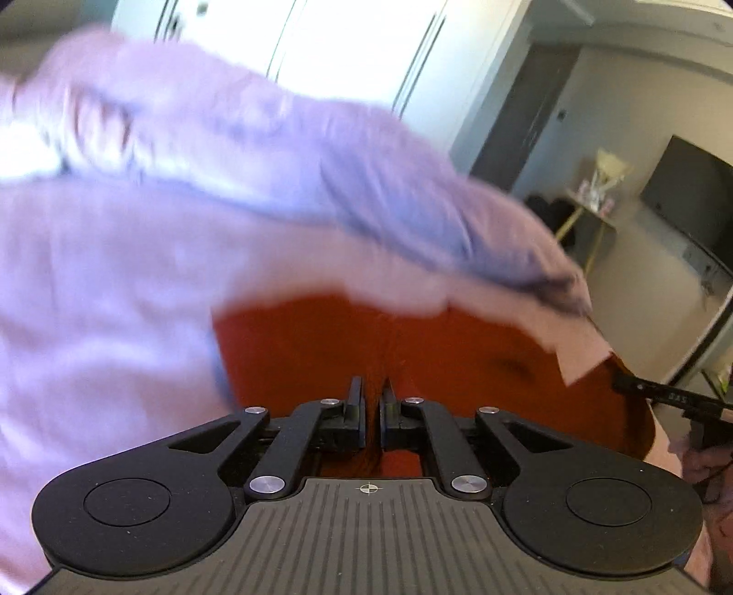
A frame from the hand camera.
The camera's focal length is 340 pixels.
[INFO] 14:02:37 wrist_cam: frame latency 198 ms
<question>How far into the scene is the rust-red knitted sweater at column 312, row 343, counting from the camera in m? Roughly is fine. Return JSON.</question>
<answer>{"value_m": 0.37}</answer>
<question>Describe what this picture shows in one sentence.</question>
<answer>A black and grey gripper is over a rust-red cloth item lying on a bed with pale purple bedding, while a second, hand-held gripper holds the cloth from the right.</answer>
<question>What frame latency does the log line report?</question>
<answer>198 ms</answer>
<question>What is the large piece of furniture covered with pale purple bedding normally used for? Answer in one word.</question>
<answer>Sleeping</answer>
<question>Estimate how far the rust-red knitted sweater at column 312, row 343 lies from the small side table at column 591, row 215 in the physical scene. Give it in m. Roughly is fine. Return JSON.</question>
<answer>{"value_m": 2.32}</answer>
